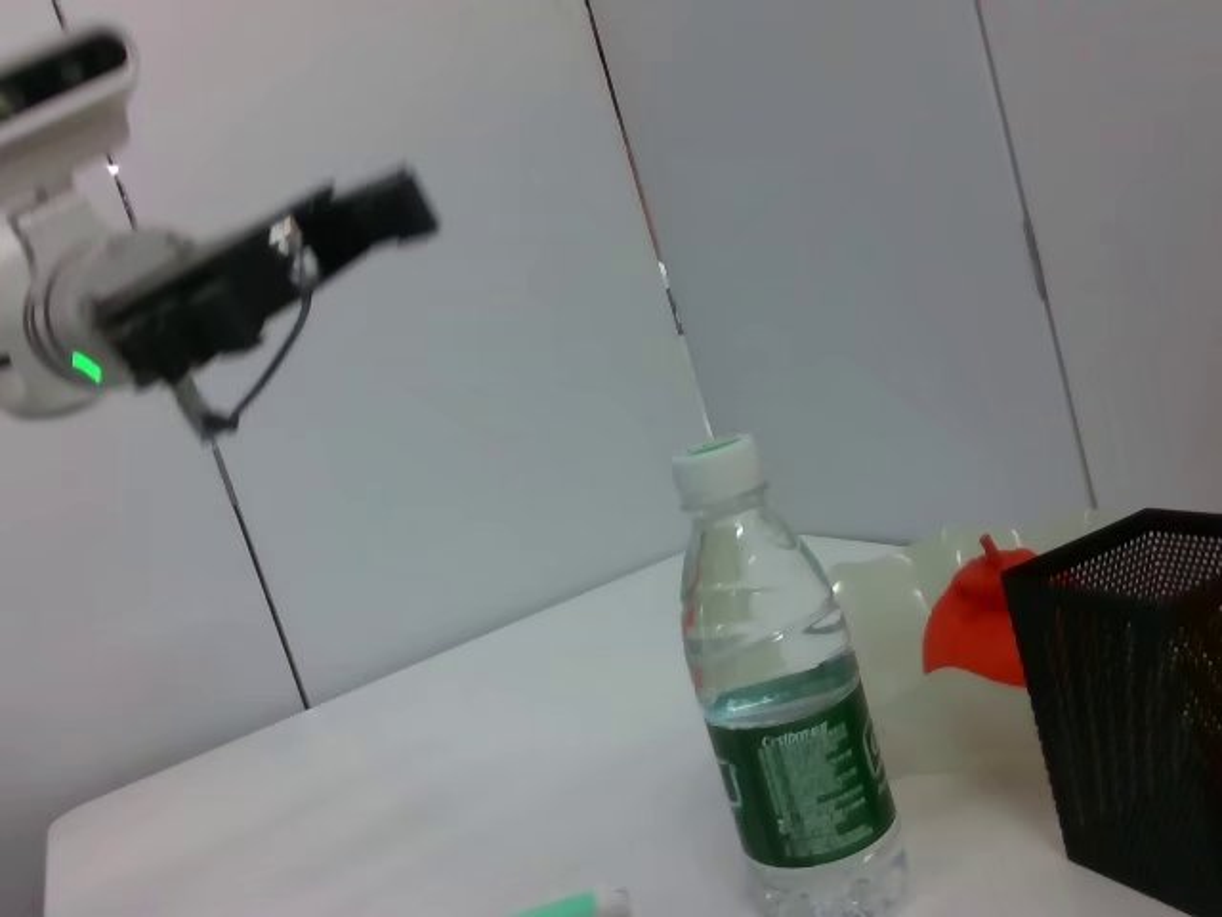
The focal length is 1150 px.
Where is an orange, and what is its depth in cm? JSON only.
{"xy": [970, 614], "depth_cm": 53.1}
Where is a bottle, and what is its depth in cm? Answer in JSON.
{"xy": [783, 728], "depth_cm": 40.4}
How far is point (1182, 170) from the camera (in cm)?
56.5
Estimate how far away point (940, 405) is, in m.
0.774
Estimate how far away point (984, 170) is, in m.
0.674
